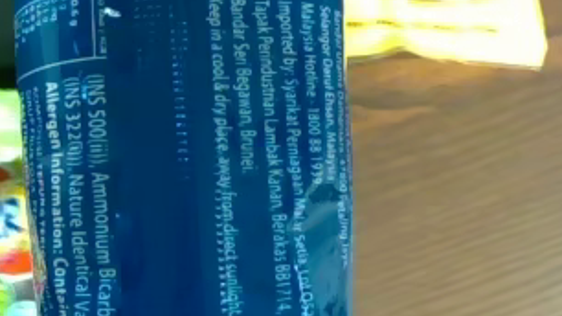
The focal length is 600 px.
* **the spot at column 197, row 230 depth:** 6.6 cm.
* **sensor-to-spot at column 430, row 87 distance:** 26.7 cm.
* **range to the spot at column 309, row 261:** 7.0 cm.
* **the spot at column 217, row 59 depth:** 6.7 cm.
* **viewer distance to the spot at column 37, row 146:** 6.8 cm.
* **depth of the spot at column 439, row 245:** 26.2 cm.
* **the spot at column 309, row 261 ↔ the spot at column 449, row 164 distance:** 20.8 cm.
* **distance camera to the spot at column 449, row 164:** 26.7 cm.
